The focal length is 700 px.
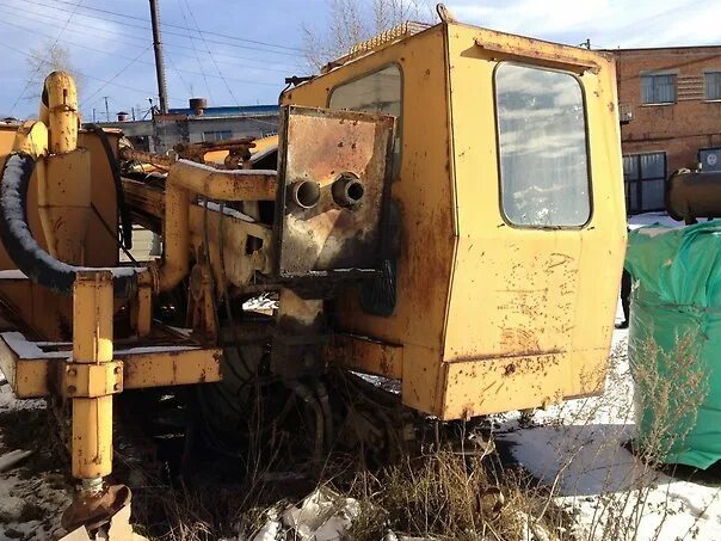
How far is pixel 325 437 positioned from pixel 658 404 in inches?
65.1

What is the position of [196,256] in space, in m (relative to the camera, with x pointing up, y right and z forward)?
(0.08, -0.88, 3.74)

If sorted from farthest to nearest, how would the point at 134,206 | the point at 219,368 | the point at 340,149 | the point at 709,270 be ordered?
1. the point at 134,206
2. the point at 709,270
3. the point at 219,368
4. the point at 340,149

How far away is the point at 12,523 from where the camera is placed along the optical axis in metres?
3.71

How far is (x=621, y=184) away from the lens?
137 inches

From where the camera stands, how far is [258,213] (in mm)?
3227

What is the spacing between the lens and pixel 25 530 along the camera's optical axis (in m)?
3.64

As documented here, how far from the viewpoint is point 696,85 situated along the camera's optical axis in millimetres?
25642

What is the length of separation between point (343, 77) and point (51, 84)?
5.91 feet

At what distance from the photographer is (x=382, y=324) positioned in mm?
3357

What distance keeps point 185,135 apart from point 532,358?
19.8 meters

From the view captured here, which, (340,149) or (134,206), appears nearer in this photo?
(340,149)

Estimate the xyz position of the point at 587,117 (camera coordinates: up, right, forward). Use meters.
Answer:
(0.73, 1.09, 3.36)

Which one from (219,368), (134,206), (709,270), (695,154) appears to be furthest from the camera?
(695,154)

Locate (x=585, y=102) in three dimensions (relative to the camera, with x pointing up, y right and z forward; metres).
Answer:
(0.81, 1.08, 3.36)

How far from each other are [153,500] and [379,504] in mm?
1183

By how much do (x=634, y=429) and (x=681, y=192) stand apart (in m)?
1.90

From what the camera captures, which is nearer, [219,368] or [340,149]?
[340,149]

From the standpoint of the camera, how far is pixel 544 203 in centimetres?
319

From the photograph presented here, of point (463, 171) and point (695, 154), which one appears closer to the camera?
point (463, 171)

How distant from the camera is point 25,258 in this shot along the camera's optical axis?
10.9 feet

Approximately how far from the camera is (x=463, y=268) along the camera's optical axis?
290 cm

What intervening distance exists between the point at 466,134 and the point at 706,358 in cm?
234
